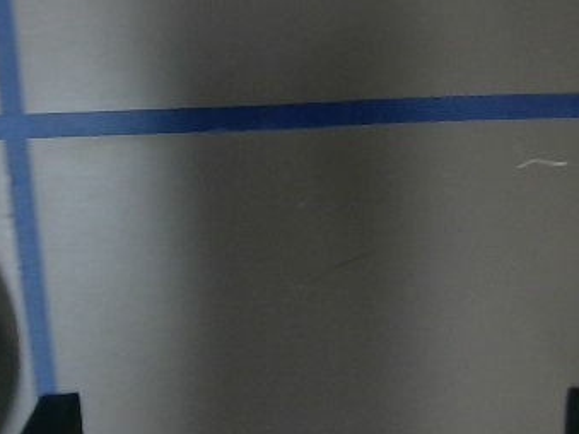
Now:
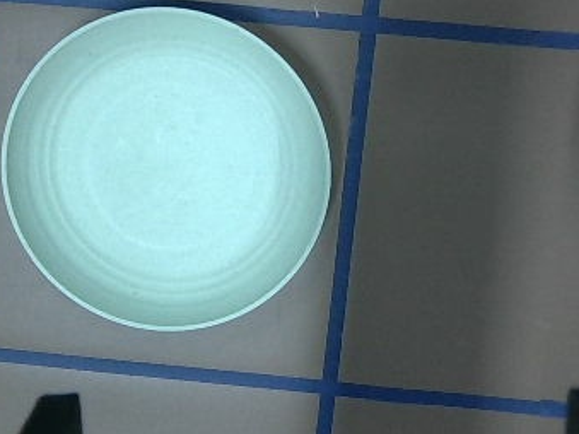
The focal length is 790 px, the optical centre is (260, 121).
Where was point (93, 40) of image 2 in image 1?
out of view
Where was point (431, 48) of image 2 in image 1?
[112, 152]
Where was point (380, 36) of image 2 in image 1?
[33, 142]
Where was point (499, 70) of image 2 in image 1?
[220, 172]
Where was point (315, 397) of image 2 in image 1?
out of view
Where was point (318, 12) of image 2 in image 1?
out of view
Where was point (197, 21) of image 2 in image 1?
out of view
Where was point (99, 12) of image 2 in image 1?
out of view
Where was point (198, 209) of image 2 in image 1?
out of view
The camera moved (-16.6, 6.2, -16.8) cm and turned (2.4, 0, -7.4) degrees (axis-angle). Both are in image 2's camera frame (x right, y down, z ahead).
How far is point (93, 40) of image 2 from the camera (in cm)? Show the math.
Same point in image 1: out of view, so can't triangulate
Estimated depth ≈ 47.5 cm
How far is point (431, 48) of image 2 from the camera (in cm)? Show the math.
Same point in image 1: (112, 152)
Lens distortion: small
Without the rotation = (112, 152) rotated by (-2.4, 0, 7.4) degrees = (107, 166)
Disparity in x = 107 − 431 = -324 px
Pixels from centre = 107 − 260 = -153 px
Depth = (focal length × move right − pixels from centre × move ahead) ÷ disparity = (790 × (-16.6) − (-153) × (-16.8)) ÷ (-324) = (-13114 − 2570.4) ÷ (-324) = -15684.4 ÷ (-324) = 48.4 cm
